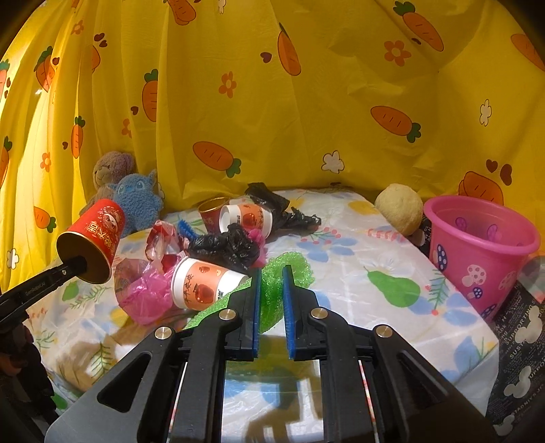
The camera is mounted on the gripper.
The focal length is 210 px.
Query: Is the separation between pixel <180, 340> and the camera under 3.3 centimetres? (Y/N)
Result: N.
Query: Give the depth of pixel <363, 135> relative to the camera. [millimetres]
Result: 522
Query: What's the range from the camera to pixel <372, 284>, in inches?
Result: 9.9
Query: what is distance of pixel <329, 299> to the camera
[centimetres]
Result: 24.3
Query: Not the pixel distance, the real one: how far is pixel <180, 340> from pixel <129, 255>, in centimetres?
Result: 47.6
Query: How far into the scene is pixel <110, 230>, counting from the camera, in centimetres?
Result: 17.1
